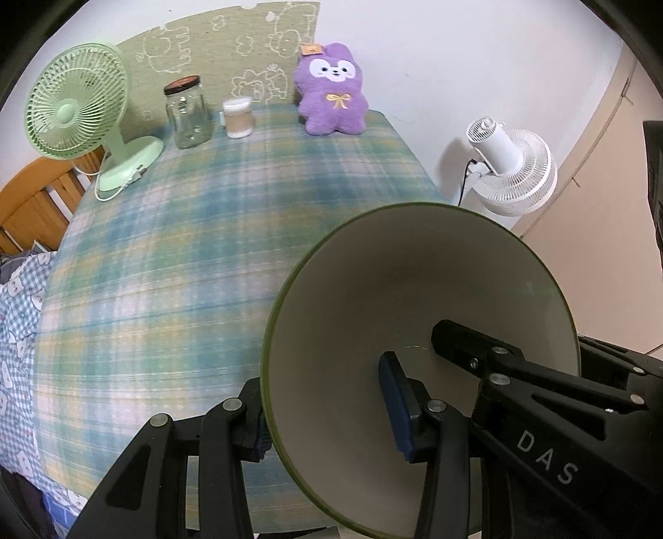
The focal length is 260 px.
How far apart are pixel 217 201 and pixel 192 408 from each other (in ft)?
0.881

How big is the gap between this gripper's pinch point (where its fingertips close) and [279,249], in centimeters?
18.9

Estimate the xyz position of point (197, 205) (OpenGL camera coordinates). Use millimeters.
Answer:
(-195, 120, -312)

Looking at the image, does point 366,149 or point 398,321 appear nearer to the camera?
point 398,321

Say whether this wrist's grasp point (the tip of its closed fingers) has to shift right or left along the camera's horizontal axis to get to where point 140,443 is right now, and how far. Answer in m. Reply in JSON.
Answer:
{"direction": "left", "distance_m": 0.058}

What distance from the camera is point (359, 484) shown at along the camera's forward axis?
0.239 ft

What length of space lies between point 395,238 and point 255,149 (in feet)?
1.283

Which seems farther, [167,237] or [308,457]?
[167,237]

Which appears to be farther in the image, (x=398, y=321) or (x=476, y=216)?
(x=398, y=321)

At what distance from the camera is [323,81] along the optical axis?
0.349m

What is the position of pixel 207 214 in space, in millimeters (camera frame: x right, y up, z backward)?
(-172, 102, -306)

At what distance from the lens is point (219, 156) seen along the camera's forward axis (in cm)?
36.8

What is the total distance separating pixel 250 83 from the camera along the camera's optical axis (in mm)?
397

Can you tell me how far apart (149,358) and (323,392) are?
0.747 feet

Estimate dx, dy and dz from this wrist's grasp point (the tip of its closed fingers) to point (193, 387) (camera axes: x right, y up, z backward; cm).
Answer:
(-13.7, -6.1, -7.7)

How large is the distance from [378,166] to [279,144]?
17.9 cm

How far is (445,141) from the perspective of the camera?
0.628 meters

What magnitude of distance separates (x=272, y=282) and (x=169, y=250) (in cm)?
15.1

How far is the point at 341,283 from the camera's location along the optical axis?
0.100 metres

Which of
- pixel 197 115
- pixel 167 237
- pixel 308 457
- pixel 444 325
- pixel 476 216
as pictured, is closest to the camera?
pixel 308 457

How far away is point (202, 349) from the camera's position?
22.7cm

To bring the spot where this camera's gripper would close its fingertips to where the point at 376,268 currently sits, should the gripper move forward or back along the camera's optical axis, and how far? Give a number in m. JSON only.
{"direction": "back", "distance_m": 0.021}

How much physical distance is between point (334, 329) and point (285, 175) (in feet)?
1.052

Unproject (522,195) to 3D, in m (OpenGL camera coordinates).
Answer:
(0.465, 0.231, -0.472)

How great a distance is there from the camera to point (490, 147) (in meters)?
0.453

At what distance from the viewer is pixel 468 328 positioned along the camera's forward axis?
0.108m

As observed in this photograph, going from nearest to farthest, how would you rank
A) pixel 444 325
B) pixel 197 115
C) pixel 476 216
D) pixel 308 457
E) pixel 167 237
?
pixel 308 457, pixel 476 216, pixel 444 325, pixel 167 237, pixel 197 115
